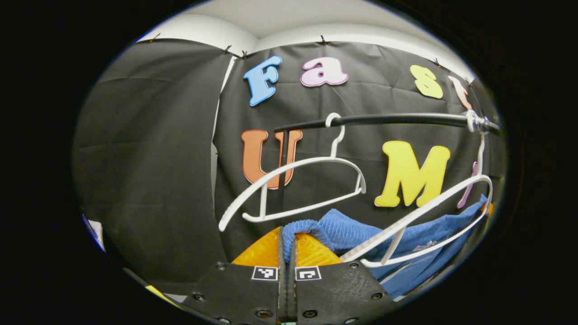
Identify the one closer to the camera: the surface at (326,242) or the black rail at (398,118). The surface at (326,242)
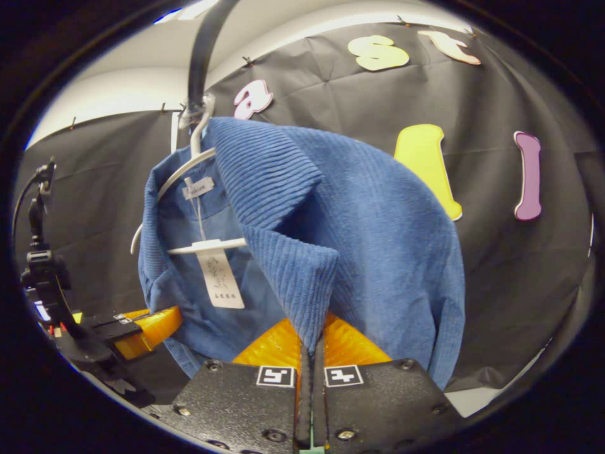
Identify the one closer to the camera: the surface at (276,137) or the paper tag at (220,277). The surface at (276,137)
